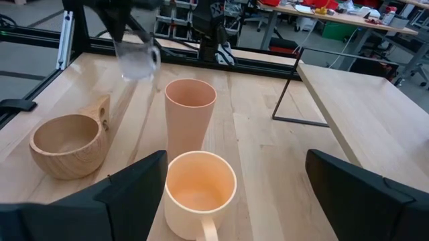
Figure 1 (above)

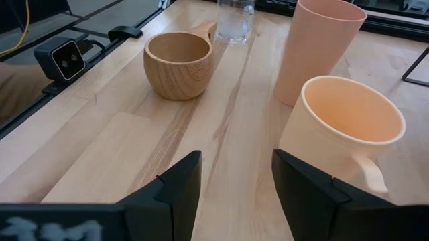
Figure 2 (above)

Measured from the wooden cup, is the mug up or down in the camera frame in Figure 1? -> down
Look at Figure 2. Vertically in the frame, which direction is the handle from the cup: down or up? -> down
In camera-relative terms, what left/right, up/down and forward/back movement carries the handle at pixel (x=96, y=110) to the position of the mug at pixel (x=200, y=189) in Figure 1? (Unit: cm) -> 17.2 right, 11.9 down, 3.0 back
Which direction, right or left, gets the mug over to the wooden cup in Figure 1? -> left
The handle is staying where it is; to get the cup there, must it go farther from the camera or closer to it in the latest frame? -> closer
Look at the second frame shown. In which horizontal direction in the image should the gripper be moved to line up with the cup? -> right
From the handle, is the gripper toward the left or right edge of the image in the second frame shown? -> left
